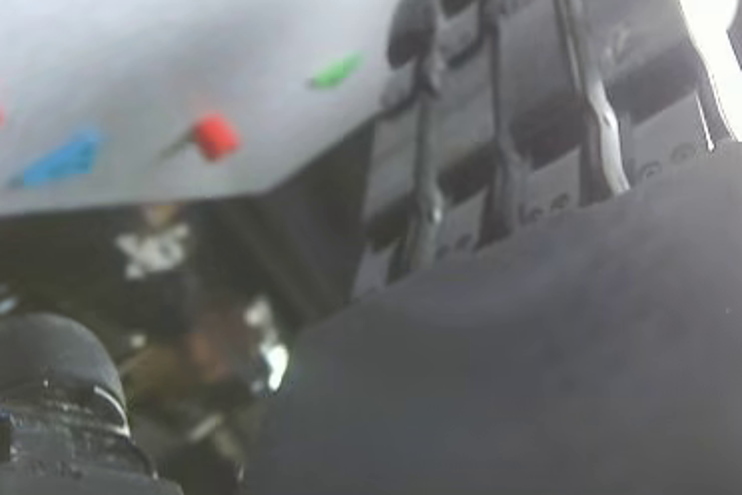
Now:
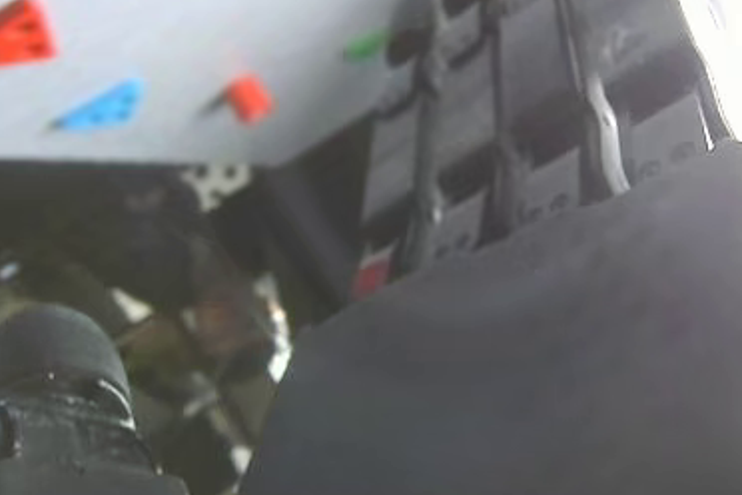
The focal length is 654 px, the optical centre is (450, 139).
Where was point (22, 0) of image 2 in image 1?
out of view
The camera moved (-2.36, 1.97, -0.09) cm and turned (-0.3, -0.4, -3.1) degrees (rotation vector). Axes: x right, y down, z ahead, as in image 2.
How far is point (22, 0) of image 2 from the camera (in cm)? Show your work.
In image 1: out of view, so can't triangulate
Depth ≈ 28.4 cm
